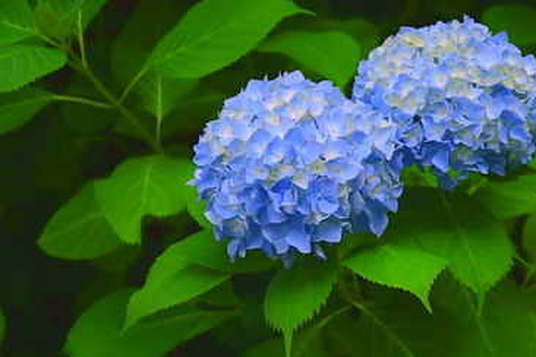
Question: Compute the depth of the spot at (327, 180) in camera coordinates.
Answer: 958 mm.

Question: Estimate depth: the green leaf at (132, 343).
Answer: 1155 mm.

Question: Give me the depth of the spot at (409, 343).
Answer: 1122 mm.

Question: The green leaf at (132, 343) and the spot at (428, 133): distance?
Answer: 301 mm.

